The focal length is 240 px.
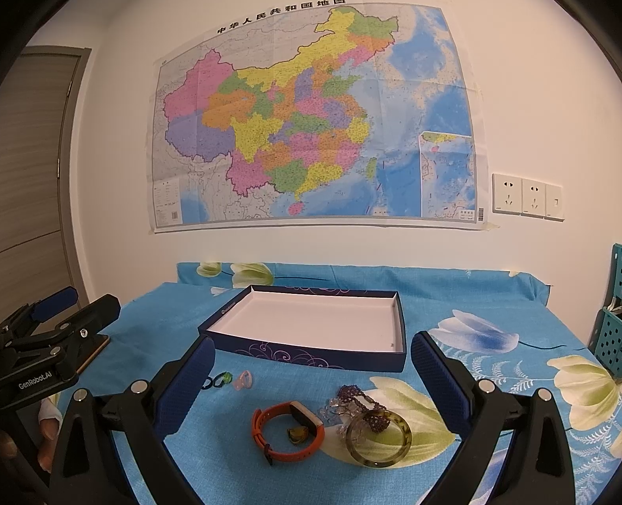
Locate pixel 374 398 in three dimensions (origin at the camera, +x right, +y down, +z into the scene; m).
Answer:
(0.069, 0.157, 0.221)

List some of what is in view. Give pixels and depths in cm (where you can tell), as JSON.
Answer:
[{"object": "orange wristband", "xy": [287, 432], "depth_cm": 18.3}, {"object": "mottled bangle", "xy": [378, 436]}, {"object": "door", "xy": [30, 154]}, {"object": "pink ring", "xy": [244, 381]}, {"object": "green bead", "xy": [220, 379], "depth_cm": 25.7}]

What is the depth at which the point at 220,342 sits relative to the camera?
0.315 metres

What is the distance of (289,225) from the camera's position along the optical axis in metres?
0.557

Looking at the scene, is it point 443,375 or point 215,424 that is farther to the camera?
point 215,424

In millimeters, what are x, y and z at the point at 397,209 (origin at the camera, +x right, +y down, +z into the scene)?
(182, -93, 487)

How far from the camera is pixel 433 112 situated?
1.347 ft

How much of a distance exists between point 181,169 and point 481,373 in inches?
31.82

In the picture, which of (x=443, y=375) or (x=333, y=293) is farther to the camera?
(x=333, y=293)

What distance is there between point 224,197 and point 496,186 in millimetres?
654

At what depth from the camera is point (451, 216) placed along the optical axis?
0.456m

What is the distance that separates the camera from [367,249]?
0.524 m

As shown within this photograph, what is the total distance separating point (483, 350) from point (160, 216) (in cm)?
87.0

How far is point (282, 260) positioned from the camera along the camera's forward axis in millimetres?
582

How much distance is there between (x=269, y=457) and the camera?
147 mm

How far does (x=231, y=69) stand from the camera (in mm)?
490

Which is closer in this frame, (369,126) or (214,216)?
(369,126)

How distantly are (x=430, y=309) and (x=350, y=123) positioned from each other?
0.407 m
